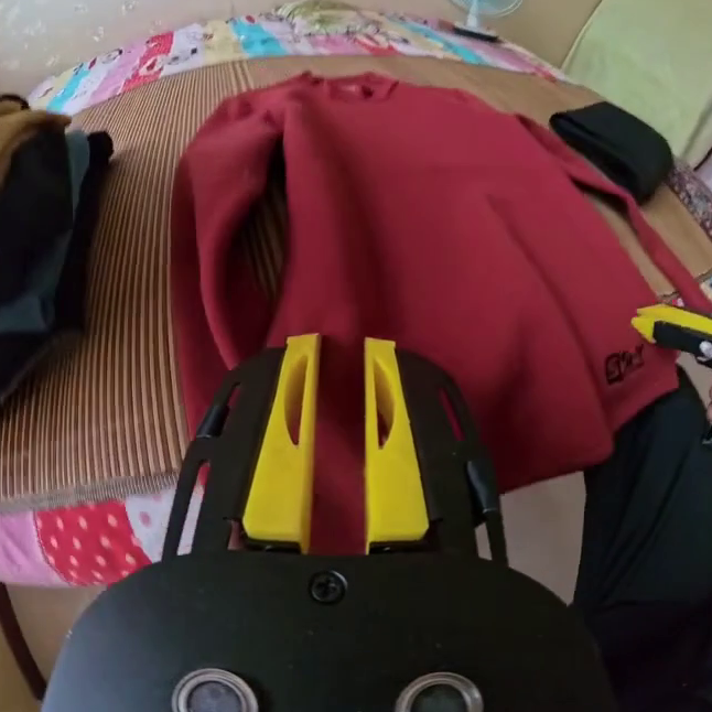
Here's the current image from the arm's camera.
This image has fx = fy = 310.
Report the depth value at point (94, 279). In m, please. Digits only.
0.217
is the striped straw mat near (107, 357) further away than 0.5 metres from cam
Write 1 for yes and 0 for no.
0
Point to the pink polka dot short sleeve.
not in frame
How far is point (95, 233) from me, looking through this camera? In m, please. Digits only.
0.239
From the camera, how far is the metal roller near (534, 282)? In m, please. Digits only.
not visible
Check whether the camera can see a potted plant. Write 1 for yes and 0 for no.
0
